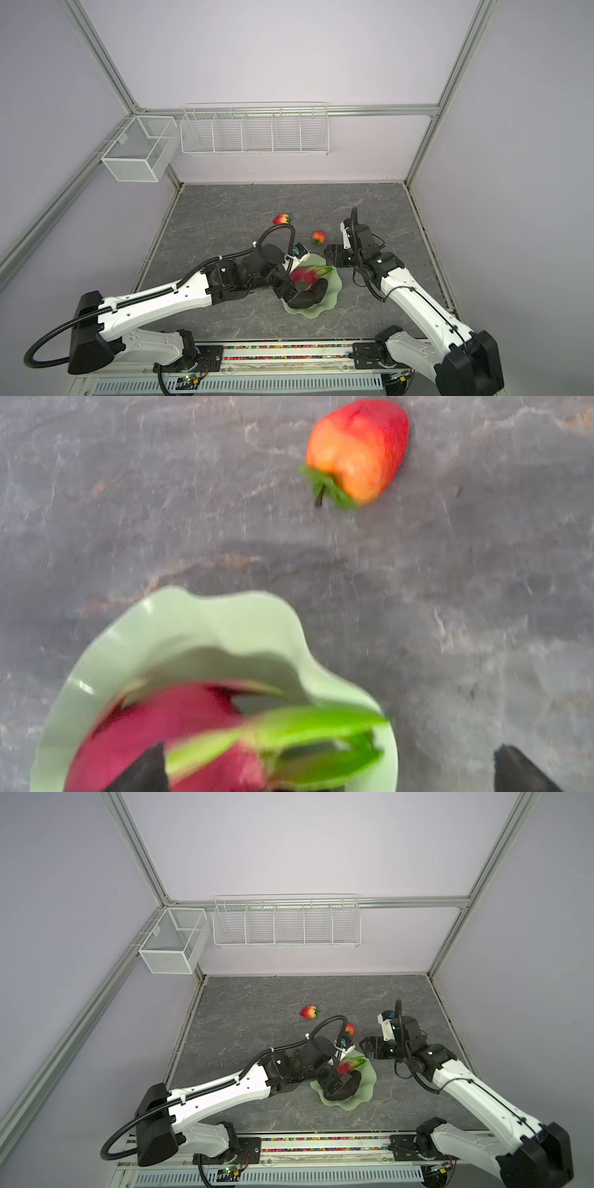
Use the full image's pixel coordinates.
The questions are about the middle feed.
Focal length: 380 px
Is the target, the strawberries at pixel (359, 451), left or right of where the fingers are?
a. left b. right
b
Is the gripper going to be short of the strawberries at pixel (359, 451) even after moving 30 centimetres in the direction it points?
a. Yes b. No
b
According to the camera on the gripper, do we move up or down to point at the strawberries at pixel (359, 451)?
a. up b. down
a
